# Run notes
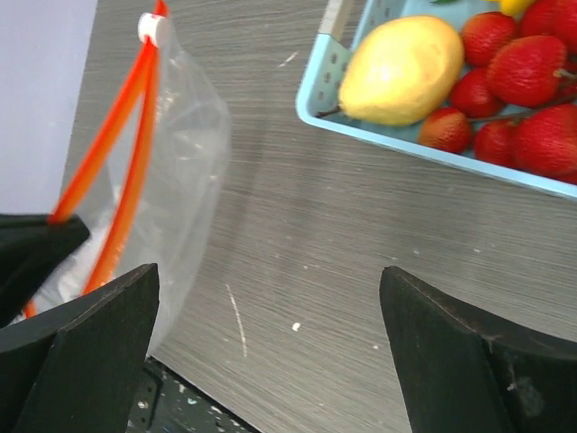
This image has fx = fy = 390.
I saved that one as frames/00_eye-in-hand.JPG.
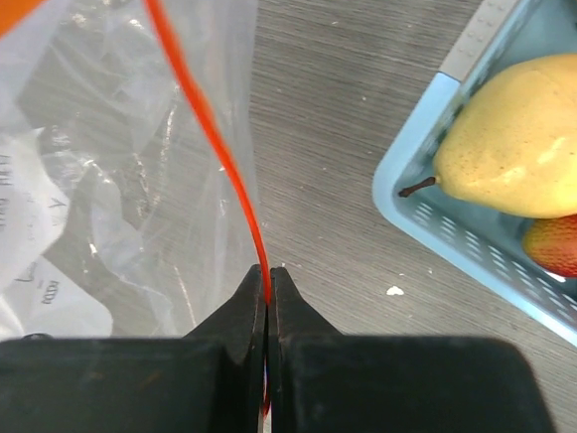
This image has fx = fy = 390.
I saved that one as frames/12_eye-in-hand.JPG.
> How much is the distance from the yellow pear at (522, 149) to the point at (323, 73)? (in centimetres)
14.4 centimetres.
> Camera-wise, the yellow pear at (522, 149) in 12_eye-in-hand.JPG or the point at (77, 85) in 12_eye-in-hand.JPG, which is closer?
The yellow pear at (522, 149) in 12_eye-in-hand.JPG.
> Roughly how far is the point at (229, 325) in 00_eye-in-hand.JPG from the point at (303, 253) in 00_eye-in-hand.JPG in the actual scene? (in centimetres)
12.0 centimetres.
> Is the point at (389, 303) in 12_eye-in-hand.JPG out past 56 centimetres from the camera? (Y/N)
N.
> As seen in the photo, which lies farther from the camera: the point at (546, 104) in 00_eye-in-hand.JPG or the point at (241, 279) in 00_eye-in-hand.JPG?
The point at (241, 279) in 00_eye-in-hand.JPG.
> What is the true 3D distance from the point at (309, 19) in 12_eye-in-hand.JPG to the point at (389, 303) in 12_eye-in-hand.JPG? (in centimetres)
20.2 centimetres.
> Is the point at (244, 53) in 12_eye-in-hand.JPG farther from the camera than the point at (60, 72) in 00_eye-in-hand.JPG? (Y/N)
N.
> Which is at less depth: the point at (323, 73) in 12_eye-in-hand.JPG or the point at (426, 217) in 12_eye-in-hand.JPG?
The point at (426, 217) in 12_eye-in-hand.JPG.
